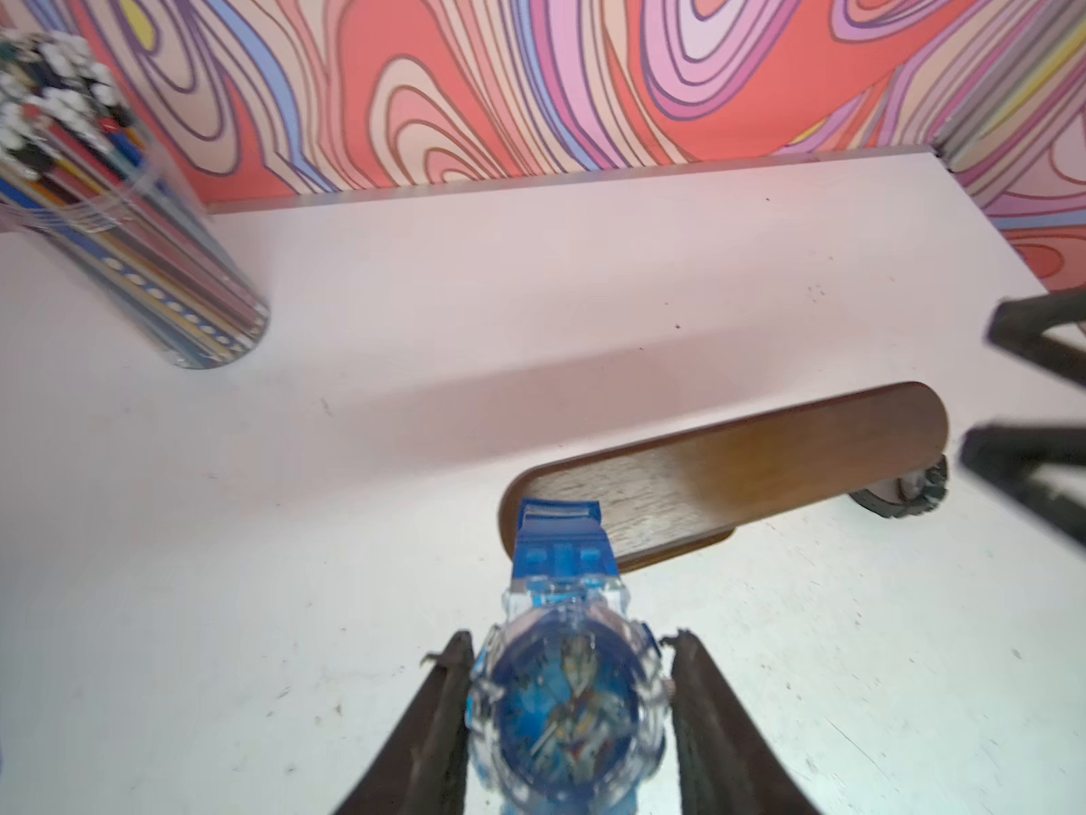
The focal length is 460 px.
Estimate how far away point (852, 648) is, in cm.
33.9
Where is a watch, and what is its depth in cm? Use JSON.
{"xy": [566, 705], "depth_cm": 8.1}
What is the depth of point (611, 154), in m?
0.545
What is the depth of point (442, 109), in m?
0.447
